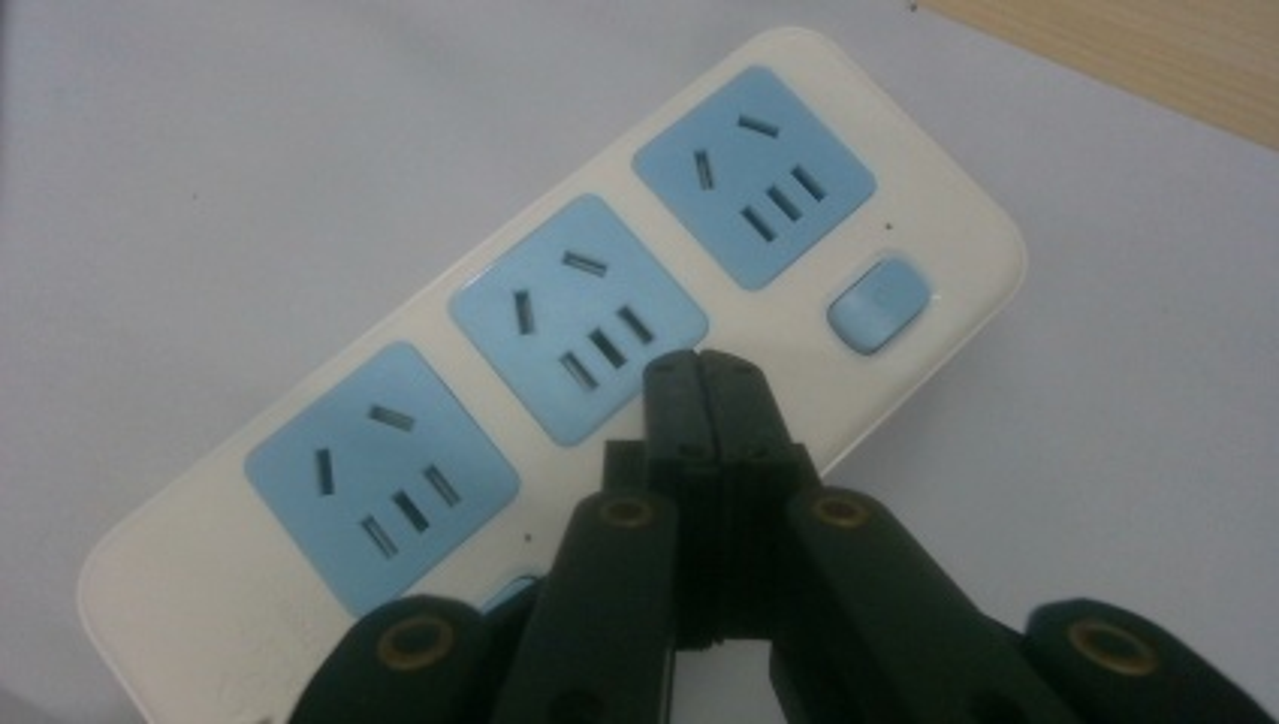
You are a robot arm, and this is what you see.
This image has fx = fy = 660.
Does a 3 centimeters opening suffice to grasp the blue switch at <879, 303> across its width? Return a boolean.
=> True
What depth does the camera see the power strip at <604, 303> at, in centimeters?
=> 11.5 centimeters.
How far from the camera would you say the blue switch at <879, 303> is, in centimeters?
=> 11.6 centimeters.
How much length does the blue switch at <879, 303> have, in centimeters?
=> 1.8 centimeters.
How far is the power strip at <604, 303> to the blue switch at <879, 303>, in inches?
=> 1.9 inches.
